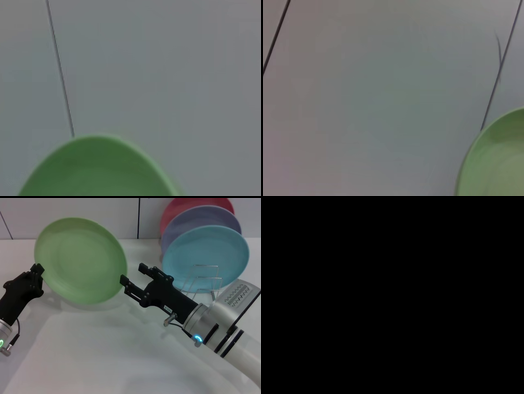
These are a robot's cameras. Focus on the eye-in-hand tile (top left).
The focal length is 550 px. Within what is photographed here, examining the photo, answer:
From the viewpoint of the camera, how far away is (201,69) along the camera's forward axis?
505mm

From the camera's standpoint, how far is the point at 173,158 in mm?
527

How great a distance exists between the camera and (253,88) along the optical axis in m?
0.472

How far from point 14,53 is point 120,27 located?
174 millimetres

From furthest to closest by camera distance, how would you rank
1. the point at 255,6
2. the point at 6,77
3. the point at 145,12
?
the point at 6,77, the point at 145,12, the point at 255,6

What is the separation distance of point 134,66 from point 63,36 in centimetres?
11.0

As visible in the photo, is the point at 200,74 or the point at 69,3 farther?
the point at 69,3

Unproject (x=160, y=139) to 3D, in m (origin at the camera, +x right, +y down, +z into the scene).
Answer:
(0.029, 0.040, 0.536)

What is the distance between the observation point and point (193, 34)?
1.672 feet

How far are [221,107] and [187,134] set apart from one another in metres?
0.044

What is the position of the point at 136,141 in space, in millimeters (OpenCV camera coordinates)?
(6, 43, 557)

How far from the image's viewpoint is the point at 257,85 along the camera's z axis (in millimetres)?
470

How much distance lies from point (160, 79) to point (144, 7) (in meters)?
0.072

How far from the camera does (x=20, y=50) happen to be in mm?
669

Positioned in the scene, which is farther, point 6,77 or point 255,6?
point 6,77

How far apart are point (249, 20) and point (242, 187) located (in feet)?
0.460

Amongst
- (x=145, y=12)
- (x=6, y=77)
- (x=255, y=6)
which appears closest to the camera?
(x=255, y=6)

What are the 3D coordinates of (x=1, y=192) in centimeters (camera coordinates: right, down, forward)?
(-16.5, 12.1, 69.9)

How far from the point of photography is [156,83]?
538 millimetres

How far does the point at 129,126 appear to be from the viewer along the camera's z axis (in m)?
0.561

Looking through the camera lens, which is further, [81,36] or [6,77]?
[6,77]

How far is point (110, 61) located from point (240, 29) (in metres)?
0.150

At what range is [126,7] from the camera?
0.560m
